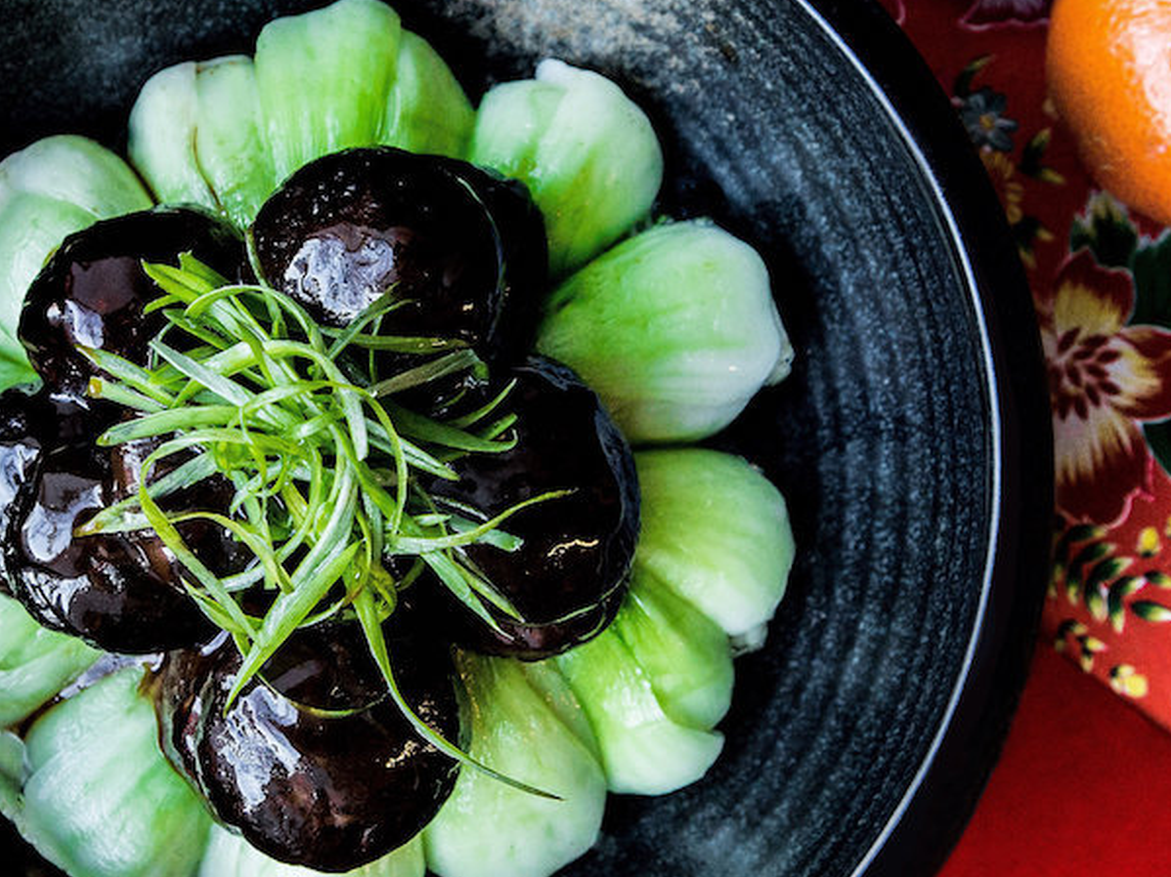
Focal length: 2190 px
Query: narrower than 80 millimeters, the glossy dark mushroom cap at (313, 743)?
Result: Yep.
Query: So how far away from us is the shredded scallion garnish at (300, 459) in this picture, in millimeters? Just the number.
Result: 309
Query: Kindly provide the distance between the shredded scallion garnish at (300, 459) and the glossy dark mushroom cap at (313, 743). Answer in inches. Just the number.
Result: 1.7
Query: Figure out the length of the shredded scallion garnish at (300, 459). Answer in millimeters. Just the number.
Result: 71
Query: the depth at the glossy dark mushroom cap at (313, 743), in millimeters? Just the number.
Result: 323
